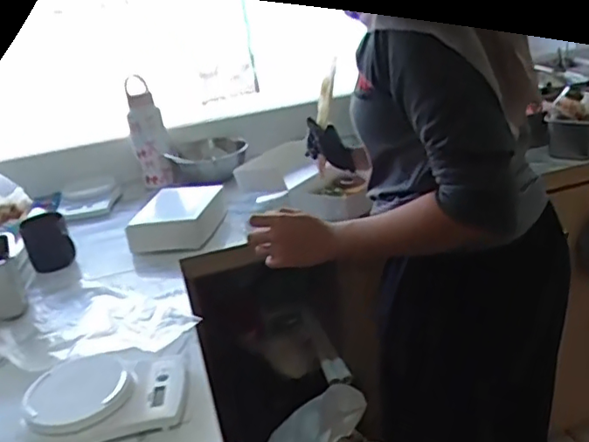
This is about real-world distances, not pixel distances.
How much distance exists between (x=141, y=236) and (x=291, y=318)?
428 millimetres

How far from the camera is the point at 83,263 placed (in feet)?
4.04

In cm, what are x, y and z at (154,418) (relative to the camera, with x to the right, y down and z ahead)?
(-16.3, 22.9, 68.8)

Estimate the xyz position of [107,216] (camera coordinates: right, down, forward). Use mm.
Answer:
(-415, -11, 1314)

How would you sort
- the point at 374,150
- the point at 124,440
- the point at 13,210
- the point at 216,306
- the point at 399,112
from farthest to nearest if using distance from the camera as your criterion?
the point at 216,306
the point at 13,210
the point at 374,150
the point at 399,112
the point at 124,440

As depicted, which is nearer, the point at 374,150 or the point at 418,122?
the point at 418,122

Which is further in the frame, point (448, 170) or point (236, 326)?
point (236, 326)

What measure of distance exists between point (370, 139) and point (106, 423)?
0.51 m

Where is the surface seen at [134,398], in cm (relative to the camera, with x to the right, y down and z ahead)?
(-19.1, 21.2, 70.7)

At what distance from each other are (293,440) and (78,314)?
0.48 m

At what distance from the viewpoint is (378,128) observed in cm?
81.7

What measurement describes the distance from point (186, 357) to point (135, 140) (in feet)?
2.42

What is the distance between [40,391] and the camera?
0.70 meters

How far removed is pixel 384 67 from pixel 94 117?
84.3 centimetres

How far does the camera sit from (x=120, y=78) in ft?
4.38

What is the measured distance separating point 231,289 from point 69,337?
46.7 cm

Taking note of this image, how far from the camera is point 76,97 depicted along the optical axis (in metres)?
1.34

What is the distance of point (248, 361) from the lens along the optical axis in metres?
1.33

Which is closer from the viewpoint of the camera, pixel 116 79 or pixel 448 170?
pixel 448 170

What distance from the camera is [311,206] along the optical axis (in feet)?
3.90

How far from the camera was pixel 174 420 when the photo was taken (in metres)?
0.69

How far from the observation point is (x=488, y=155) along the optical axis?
0.65 m

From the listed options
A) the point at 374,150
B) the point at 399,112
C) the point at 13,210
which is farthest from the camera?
the point at 13,210
